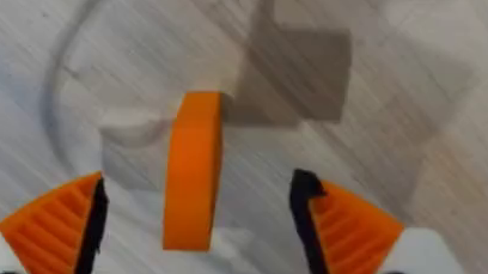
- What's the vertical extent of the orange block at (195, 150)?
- Its top is 8.8 cm up.
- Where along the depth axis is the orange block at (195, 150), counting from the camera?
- Somewhere near 18.2 cm.
